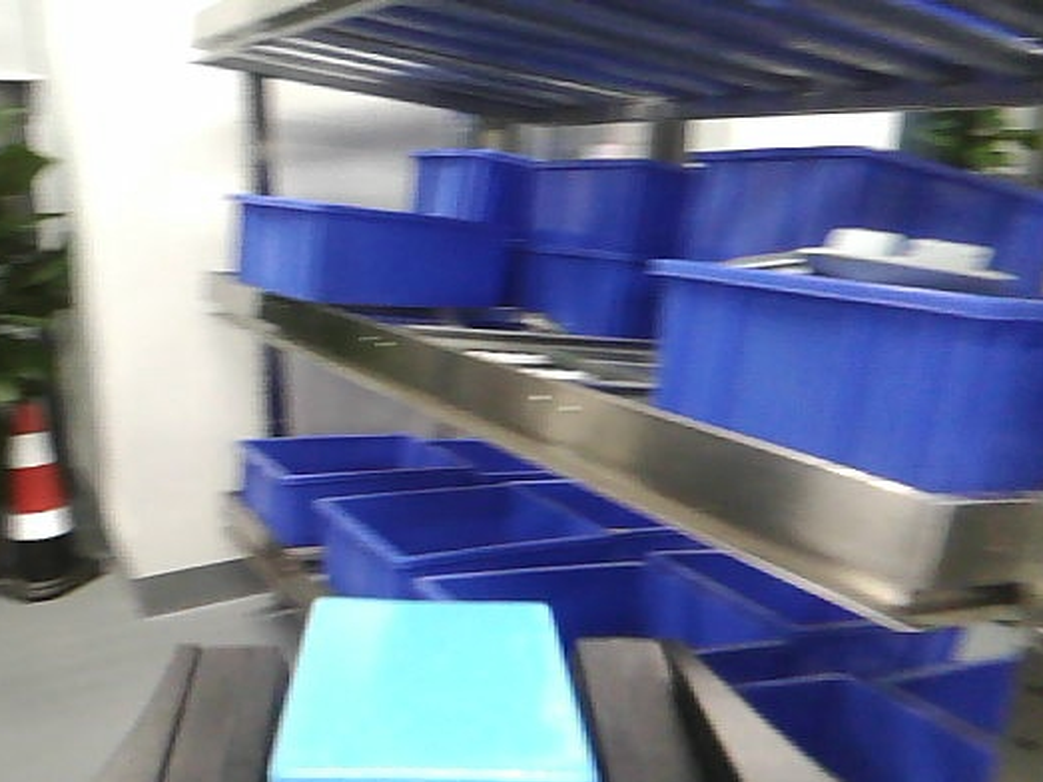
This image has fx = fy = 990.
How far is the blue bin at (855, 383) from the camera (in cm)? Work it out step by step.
Real size ≈ 15.3 cm
Endpoints: (847, 464), (866, 283)
Size in the image = √((866 − 847)² + (464 − 283)²) = 182 px
Distance = focal length × real size / size in the image = 990 × 15.3 / 182 = 83.2 cm
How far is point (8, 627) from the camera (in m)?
2.536
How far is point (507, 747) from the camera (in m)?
0.092
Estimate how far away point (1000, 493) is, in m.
0.799
